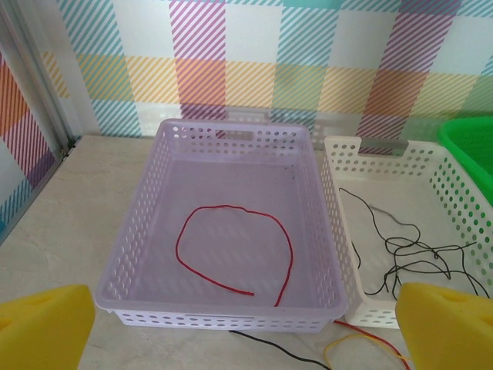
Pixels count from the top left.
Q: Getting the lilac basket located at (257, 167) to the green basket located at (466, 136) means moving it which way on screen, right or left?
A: Right
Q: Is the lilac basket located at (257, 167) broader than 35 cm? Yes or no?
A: No
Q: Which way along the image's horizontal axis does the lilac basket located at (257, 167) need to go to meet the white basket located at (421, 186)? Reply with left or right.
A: Right
